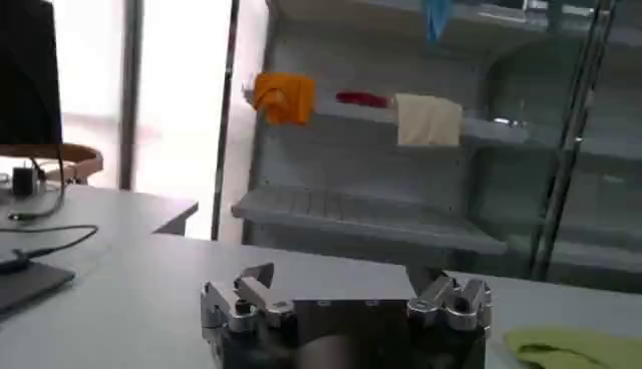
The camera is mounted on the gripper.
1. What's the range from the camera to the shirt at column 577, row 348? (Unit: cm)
38.9 centimetres
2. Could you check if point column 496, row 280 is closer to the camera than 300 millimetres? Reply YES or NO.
NO
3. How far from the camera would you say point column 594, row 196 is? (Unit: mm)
1264 millimetres
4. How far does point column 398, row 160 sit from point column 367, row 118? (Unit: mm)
435 millimetres
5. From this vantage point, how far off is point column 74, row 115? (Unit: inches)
63.8 inches
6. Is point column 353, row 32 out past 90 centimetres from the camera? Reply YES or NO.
YES
